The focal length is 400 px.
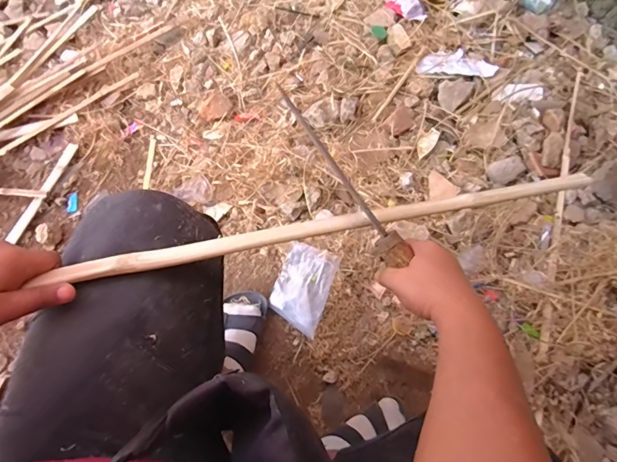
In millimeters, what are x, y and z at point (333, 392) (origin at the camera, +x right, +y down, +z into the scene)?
(47, 309, 754)

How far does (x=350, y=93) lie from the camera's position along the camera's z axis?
95.1 centimetres

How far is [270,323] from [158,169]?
1.459ft

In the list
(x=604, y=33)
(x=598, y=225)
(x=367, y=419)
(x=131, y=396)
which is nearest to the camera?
(x=131, y=396)

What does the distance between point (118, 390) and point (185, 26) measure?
0.972 meters

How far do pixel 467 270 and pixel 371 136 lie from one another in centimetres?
35.9

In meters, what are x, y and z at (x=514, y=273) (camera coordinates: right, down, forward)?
(0.405, 0.084, 0.776)

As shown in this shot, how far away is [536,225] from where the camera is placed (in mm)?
811

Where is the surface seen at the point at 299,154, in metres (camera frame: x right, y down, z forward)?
(-0.019, -0.172, 0.885)

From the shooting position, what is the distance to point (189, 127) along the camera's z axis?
38.01 inches

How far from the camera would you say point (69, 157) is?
36.89 inches

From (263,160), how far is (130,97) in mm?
406

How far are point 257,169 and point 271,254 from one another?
0.190 meters

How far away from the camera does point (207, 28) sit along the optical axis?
1.046 metres

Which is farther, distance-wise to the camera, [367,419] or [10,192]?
[10,192]

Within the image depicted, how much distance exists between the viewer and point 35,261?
0.376 metres

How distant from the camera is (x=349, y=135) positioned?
909 millimetres

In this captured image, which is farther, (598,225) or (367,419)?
(598,225)

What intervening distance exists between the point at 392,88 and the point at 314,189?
0.330 m

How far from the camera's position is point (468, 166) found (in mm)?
858

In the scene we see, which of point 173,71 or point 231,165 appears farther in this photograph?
point 173,71

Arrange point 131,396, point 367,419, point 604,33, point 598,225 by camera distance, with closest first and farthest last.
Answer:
1. point 131,396
2. point 367,419
3. point 598,225
4. point 604,33

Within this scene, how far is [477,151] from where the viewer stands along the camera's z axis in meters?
0.886
